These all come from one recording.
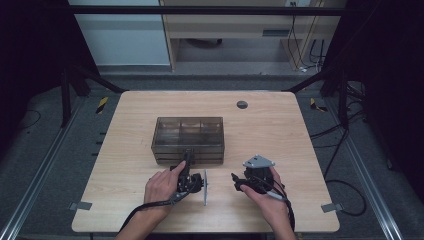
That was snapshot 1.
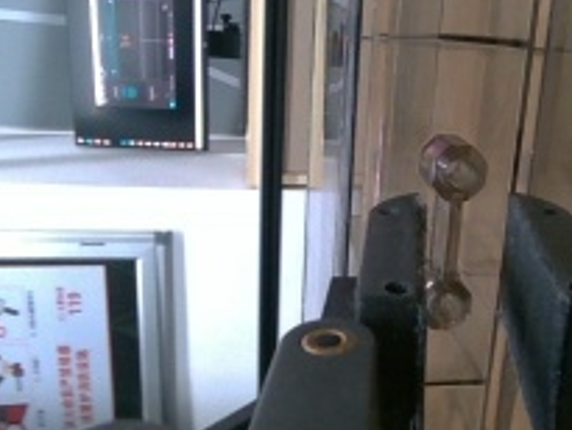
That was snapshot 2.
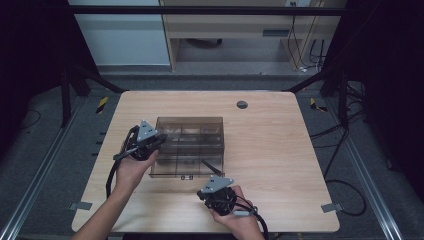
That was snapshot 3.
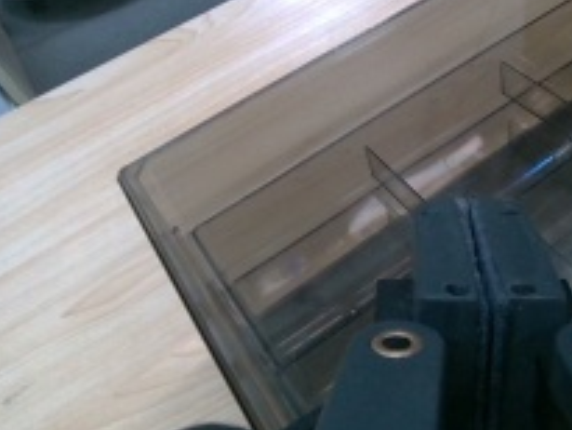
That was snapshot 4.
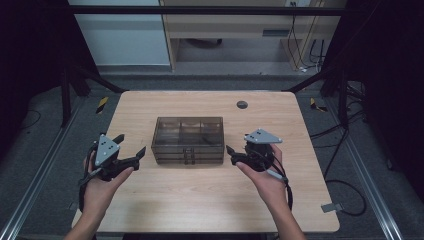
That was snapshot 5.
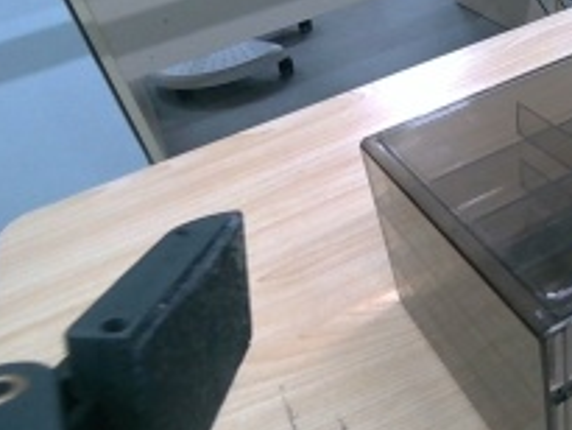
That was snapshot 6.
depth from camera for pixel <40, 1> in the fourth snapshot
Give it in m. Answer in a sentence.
The camera is 1.79m from pixel <40, 1> in the fourth snapshot.
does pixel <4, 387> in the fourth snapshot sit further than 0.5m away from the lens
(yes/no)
No
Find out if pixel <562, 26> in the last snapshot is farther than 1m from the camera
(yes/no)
No
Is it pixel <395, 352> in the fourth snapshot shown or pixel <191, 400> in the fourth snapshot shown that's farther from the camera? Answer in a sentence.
The more distant is pixel <191, 400> in the fourth snapshot shown.
